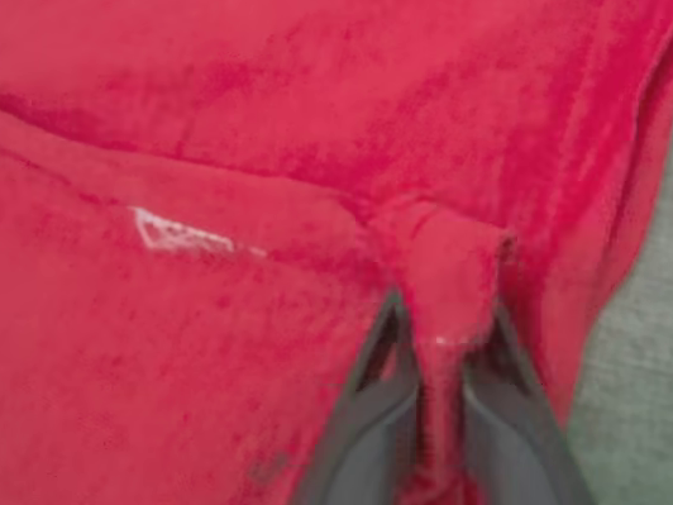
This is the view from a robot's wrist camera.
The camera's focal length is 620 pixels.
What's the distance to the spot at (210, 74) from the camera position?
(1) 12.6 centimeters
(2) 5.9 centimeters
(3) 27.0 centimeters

1

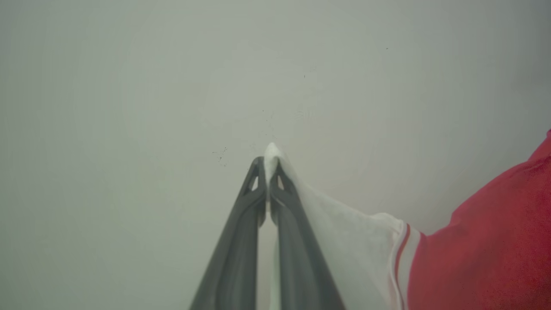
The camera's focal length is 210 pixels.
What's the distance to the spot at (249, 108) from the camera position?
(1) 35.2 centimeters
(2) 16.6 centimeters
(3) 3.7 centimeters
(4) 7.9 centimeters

1

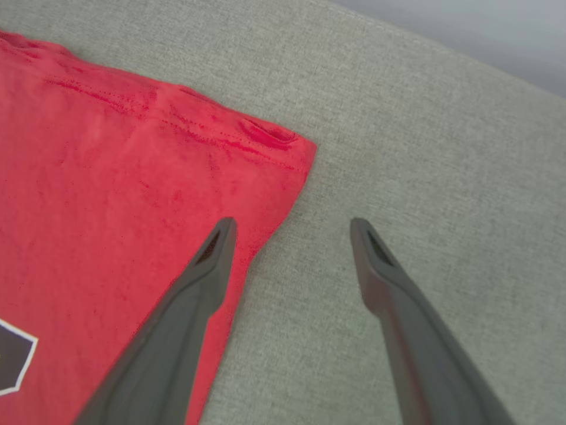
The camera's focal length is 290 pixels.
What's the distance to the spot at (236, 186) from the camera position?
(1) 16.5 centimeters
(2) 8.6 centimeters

1

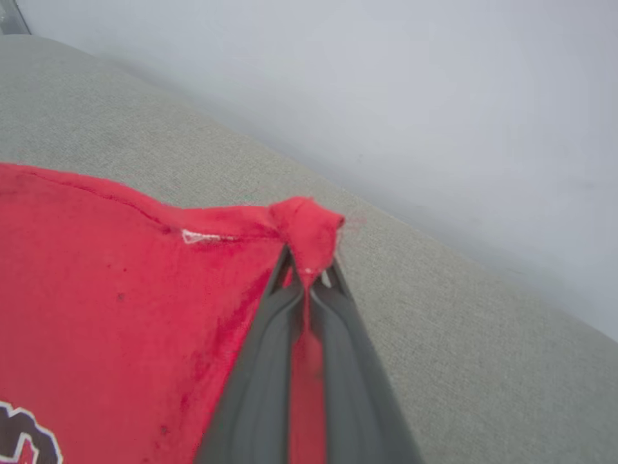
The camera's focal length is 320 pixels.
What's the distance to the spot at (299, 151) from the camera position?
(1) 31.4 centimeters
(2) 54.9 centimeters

2

